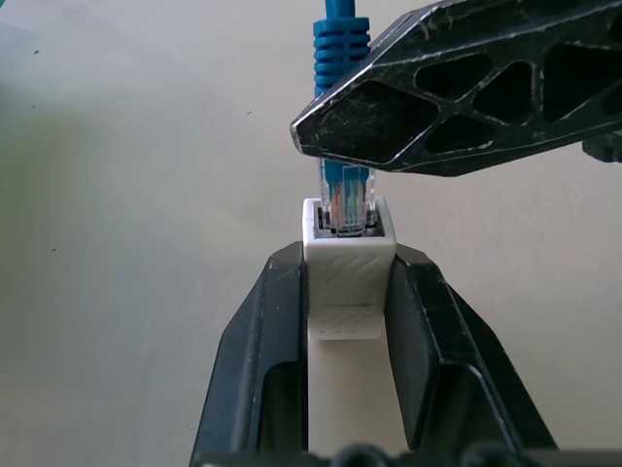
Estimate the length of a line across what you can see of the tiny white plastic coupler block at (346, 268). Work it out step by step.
Real span ≈ 1.8 cm
Opposite edges: (307, 269), (389, 268)
Apparent span = sqrt((389 - 307)^2 + (269 - 268)^2) = 82 px
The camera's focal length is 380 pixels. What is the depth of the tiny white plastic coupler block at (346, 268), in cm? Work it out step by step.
Distance = focal length * real span / apparent span = 380 * 1.8 / 82 = 8.3 cm
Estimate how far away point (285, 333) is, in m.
0.065
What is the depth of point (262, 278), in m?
0.081
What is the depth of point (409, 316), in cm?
7.1
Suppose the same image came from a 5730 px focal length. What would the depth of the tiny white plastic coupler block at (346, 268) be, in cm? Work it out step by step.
Distance = focal length * real span / apparent span = 5730 * 1.8 / 82 = 125.8 cm
